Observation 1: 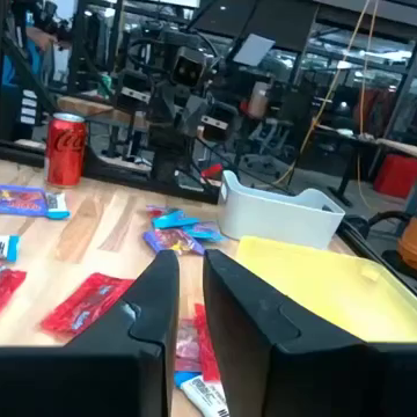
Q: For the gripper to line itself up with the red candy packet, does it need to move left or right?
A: left
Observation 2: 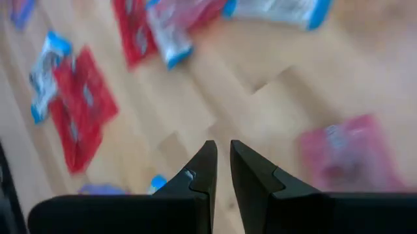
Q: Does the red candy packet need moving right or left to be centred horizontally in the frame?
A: right
